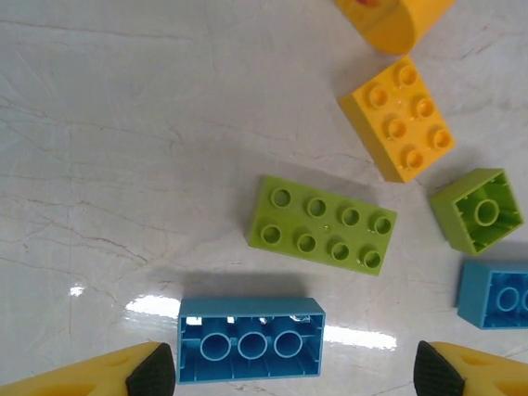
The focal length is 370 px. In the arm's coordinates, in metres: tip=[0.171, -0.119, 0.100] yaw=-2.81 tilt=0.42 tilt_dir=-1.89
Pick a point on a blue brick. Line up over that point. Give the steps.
Blue brick: pixel (251, 338)
Going straight down, the gripper lands at: (246, 275)
Gap right in the picture ~ -0.001 m
Gap up in the picture ~ -0.026 m
Picture right, in the arm's axes = (cos(yaw), sin(yaw)) = (cos(-2.81), sin(-2.81)) = (-0.946, -0.326)
Picture up, in the arm's axes = (-sin(yaw), cos(yaw)) = (0.326, -0.946)
Move = gap right * picture right + gap up * picture up = -0.001 * (-0.946, -0.326) + (-0.026) * (0.326, -0.946) = (-0.008, 0.025) m
New position = tip + move = (0.171, -0.119) + (-0.008, 0.025) = (0.163, -0.094) m
Distance to move = sqrt((-0.008)**2 + 0.025**2) = 0.026 m
Lined up before the move (within 0.02 m)? 0.026 >= 0.02, so no
